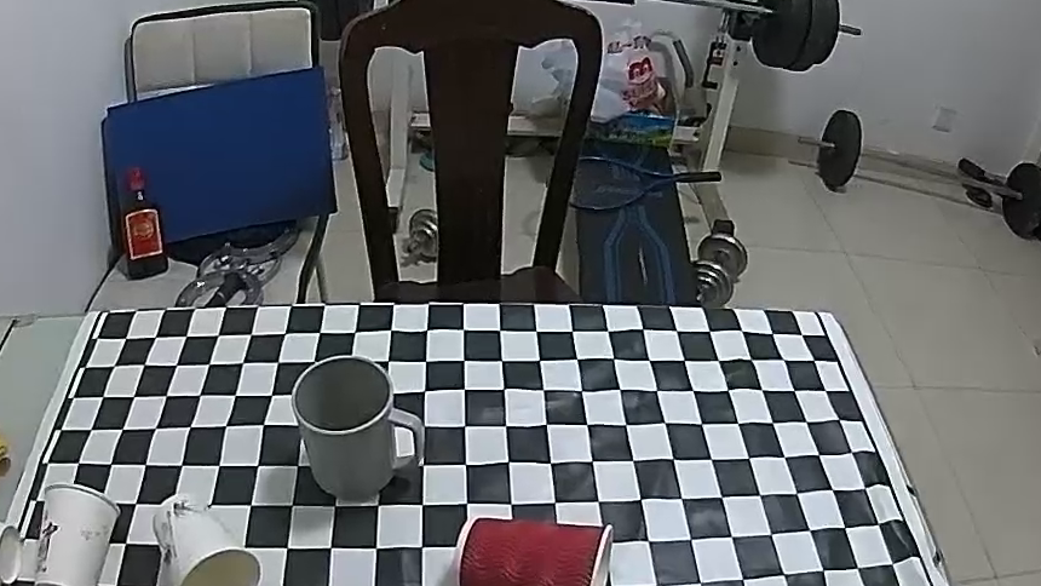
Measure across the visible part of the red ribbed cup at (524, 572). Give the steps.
Actual span ≈ 11.3 cm
Endpoints: (458, 565), (605, 582)
Apparent span = √((605 − 458)² + (582 − 565)²) = 148 px
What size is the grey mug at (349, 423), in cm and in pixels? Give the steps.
Actual span ≈ 12.1 cm
Endpoints: (310, 366), (389, 481)
Apparent span = √((389 − 310)² + (481 − 366)²) = 140 px
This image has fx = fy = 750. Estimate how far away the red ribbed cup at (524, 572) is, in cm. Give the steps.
Distance from the camera = focal length × actual span / apparent span = 750 × 11.3 / 148 = 57.3 cm
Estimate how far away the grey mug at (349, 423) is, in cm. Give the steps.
Distance from the camera = focal length × actual span / apparent span = 750 × 12.1 / 140 = 64.8 cm
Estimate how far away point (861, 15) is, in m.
2.255
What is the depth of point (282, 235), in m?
1.371
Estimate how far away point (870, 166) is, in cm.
270.1
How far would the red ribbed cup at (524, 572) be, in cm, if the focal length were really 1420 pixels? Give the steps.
Distance from the camera = focal length × actual span / apparent span = 1420 × 11.3 / 148 = 108.4 cm
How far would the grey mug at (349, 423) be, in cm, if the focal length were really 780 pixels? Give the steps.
Distance from the camera = focal length × actual span / apparent span = 780 × 12.1 / 140 = 67.4 cm
